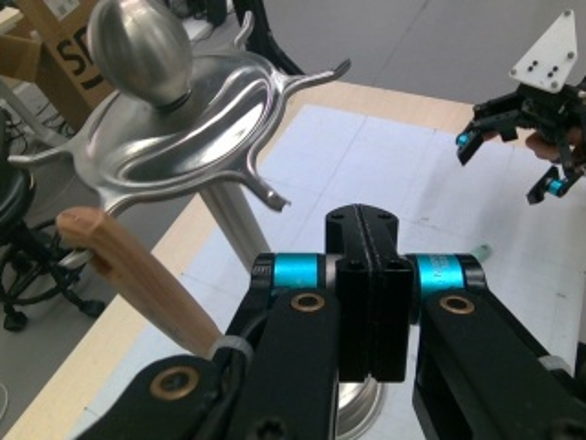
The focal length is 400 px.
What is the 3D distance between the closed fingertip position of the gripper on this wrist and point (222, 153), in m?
0.058

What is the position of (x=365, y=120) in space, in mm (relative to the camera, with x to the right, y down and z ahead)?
(131, -179, 705)

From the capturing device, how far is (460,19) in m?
1.903

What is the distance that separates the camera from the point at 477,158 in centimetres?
60.7

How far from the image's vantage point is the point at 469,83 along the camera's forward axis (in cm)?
161.7

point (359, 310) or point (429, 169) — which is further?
point (429, 169)

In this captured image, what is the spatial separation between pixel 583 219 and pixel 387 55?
1532 millimetres

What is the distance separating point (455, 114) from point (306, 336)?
28.41 inches

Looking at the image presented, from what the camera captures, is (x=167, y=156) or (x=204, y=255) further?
(x=204, y=255)

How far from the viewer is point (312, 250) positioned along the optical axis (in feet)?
1.859

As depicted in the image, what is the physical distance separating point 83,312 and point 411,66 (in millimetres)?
1617

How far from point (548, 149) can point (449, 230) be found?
162 mm

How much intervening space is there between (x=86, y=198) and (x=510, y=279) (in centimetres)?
162.0

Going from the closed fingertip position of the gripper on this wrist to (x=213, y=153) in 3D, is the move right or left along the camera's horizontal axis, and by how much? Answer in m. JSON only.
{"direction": "left", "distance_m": 0.045}

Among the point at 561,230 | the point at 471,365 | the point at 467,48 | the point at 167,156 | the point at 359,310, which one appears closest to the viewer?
the point at 471,365

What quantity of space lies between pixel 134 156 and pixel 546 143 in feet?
1.491

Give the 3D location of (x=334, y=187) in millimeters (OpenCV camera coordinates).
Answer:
(66, -51, 625)

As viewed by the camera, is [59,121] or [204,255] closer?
[204,255]

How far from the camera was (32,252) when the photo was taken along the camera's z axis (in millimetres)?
1257

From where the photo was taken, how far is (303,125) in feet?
2.381

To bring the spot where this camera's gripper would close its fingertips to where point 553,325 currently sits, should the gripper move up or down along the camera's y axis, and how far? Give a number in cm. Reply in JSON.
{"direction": "down", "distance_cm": 11.7}

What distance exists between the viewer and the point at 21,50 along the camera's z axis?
4.662 feet

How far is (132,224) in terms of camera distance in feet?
4.992

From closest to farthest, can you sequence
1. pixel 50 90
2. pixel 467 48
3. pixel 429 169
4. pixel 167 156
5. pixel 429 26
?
1. pixel 167 156
2. pixel 429 169
3. pixel 50 90
4. pixel 467 48
5. pixel 429 26

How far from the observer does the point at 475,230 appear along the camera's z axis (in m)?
0.535

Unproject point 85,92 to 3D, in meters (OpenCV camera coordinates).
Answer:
(-0.789, -0.485, 1.550)

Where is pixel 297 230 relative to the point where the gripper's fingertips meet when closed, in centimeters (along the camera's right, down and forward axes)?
(-1.0, 0.9, 48.1)
